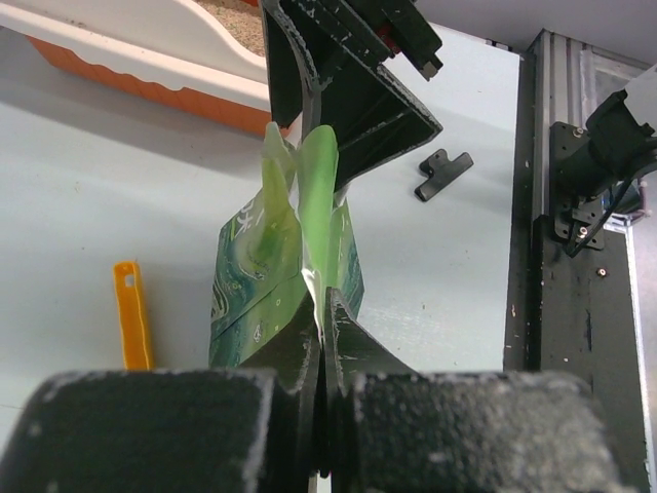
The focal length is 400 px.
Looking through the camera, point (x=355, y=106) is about 182mm away.
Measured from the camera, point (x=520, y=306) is 484mm away.
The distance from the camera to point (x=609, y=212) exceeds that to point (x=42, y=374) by 145mm.
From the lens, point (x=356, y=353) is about 91mm away.
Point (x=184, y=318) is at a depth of 402mm.
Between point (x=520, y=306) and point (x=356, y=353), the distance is 453mm.
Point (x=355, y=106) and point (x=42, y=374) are 379mm apart.
